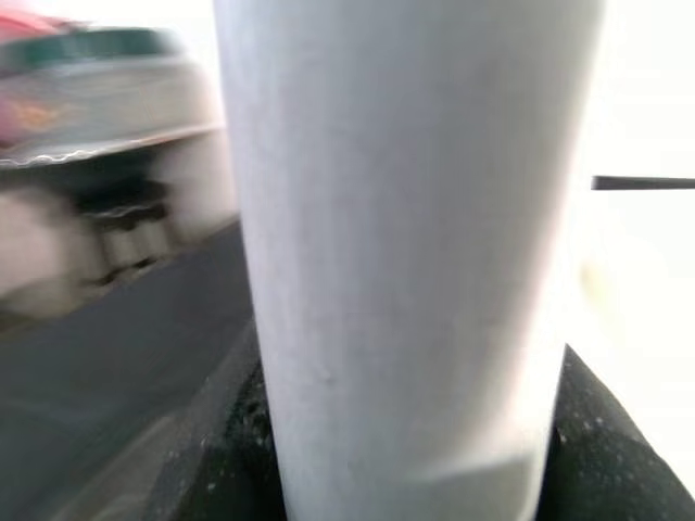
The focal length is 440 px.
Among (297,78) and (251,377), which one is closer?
(297,78)

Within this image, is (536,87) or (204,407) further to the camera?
(204,407)

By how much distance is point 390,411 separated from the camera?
0.185 ft

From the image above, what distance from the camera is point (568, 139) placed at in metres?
0.05

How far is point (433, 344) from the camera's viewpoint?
0.181ft

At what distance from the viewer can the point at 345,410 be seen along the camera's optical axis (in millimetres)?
57

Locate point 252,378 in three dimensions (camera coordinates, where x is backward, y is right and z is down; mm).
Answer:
(-67, -15, 19)

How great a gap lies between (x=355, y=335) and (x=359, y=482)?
0.065ft

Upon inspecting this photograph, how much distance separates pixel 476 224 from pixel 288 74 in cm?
2.7

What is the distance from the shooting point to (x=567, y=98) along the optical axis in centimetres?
4.7

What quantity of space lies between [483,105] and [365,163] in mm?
14

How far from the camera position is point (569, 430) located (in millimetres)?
62

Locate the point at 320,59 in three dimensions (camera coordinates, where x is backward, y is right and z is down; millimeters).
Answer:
(-45, -3, -20)

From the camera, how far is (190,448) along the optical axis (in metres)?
0.06

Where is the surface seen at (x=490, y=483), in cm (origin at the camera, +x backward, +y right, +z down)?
(-5.9, 1.9, 3.1)

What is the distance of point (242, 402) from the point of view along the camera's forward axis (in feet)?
0.21

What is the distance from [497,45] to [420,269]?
25mm

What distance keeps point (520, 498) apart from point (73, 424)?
32.1 centimetres

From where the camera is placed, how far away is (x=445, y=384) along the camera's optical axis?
0.06 metres

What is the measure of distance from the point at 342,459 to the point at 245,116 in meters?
0.04
